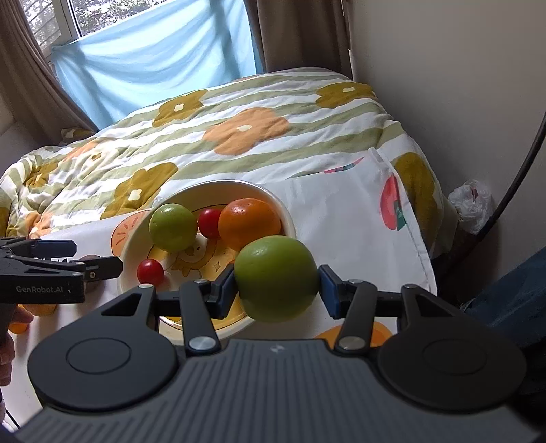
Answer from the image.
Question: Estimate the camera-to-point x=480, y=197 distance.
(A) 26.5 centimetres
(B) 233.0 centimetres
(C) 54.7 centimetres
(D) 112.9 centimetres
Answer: C

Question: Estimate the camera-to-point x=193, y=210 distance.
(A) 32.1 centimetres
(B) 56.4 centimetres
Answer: A

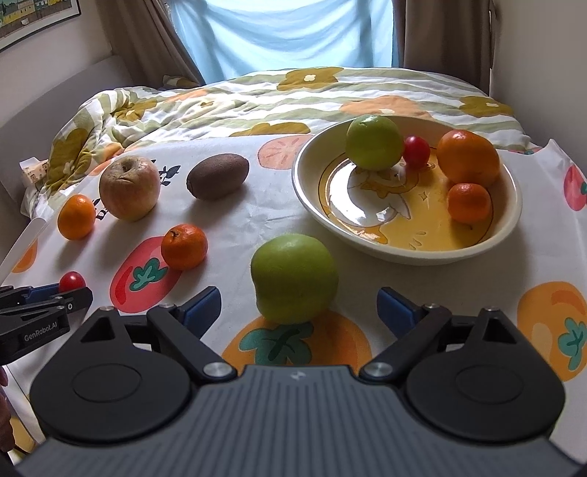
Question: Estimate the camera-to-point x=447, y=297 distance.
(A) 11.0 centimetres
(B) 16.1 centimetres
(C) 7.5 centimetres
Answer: B

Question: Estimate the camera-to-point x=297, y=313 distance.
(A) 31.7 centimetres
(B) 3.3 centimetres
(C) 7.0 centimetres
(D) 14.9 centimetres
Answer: D

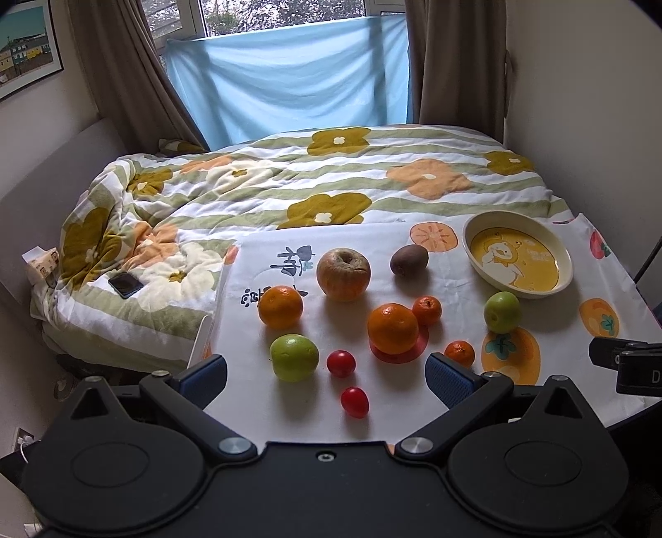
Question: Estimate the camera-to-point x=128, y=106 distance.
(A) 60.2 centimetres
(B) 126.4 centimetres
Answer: B

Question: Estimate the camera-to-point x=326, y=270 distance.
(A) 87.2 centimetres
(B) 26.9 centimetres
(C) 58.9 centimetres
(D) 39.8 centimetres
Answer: D

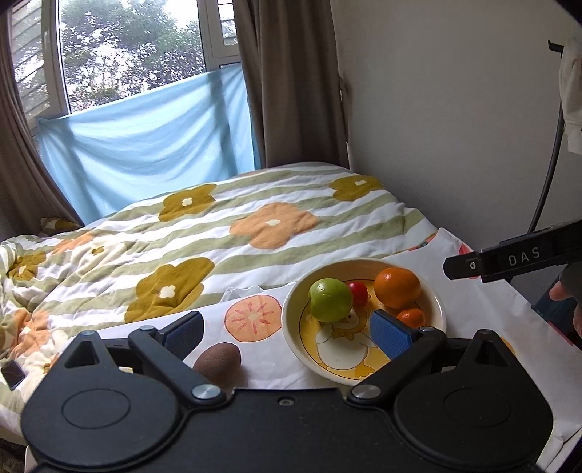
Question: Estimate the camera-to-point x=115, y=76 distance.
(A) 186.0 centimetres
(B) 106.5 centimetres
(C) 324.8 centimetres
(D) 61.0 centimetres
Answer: B

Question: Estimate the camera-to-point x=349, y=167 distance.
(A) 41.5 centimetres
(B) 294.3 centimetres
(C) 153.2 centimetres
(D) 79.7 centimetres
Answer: C

